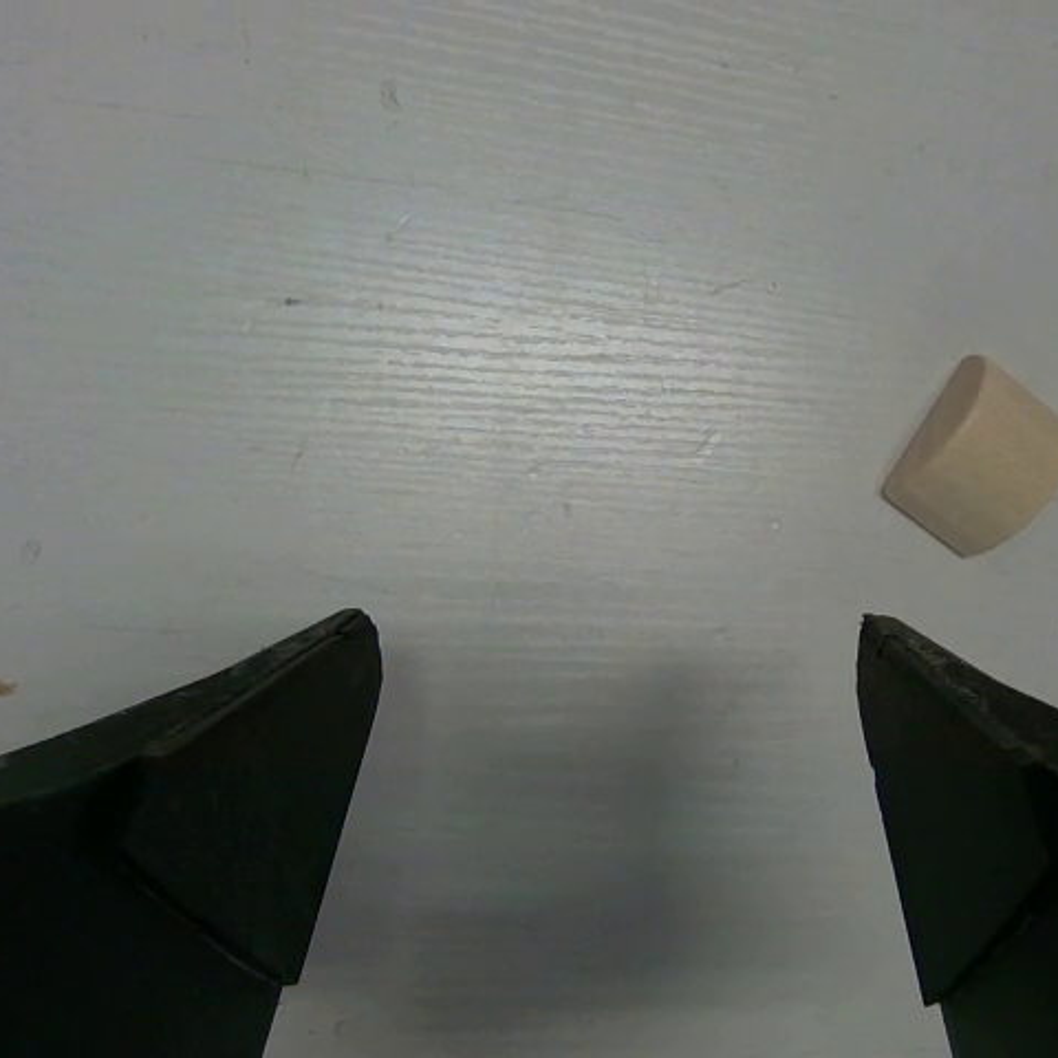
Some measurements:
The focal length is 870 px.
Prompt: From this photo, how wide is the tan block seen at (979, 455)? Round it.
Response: The physical width of the tan block seen at (979, 455) comes out to 4 cm.

